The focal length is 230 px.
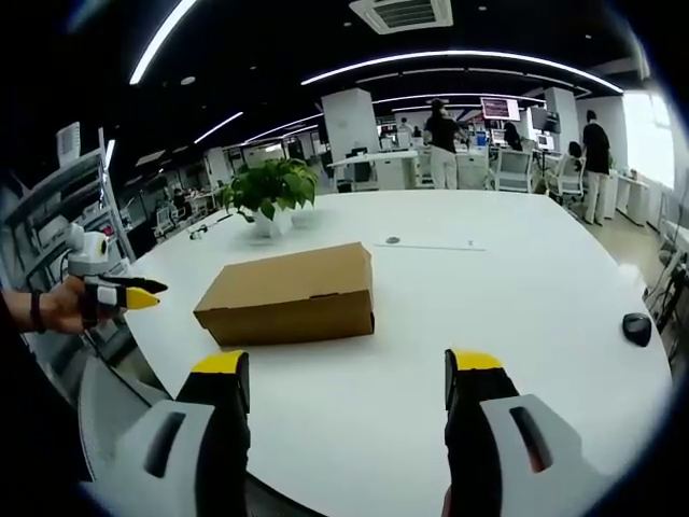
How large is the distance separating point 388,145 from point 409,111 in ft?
5.014

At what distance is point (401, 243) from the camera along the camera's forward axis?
1.937 feet

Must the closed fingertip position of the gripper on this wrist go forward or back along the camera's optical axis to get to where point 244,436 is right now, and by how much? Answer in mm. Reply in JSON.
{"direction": "back", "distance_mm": 71}

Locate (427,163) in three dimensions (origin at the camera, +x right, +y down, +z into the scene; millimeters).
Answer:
(1080, -1202, 2678)

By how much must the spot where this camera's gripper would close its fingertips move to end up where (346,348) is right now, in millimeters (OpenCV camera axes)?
(-11, 87, 198)

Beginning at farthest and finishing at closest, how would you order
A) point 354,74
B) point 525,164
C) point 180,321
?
point 354,74 > point 525,164 > point 180,321

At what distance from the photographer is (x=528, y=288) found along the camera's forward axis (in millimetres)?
333

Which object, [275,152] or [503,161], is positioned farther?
[275,152]

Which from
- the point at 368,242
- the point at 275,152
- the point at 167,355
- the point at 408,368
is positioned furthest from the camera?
the point at 275,152

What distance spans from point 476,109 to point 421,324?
663.0 centimetres

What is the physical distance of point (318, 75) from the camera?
327.6 cm

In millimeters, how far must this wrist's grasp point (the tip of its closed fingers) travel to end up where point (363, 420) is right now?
166

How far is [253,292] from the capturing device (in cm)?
33.8

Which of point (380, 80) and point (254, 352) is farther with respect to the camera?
point (380, 80)

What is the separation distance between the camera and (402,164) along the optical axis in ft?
9.623

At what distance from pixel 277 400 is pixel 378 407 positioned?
0.448 ft

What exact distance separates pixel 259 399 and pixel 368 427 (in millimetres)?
155

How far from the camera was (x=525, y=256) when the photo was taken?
1.366 feet

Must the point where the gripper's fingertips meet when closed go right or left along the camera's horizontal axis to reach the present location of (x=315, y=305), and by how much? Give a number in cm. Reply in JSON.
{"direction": "left", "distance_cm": 5.2}

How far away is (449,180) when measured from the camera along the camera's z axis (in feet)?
8.085

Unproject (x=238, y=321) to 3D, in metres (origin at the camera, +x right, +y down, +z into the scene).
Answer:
(-0.171, 0.107, 0.323)

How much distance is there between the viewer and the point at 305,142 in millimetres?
5560

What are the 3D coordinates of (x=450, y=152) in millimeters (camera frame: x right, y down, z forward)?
(1231, -1202, 2274)

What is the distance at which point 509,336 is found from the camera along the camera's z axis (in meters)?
0.262

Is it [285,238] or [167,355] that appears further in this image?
[285,238]

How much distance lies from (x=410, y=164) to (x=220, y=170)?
16.984ft

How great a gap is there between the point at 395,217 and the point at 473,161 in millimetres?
2388
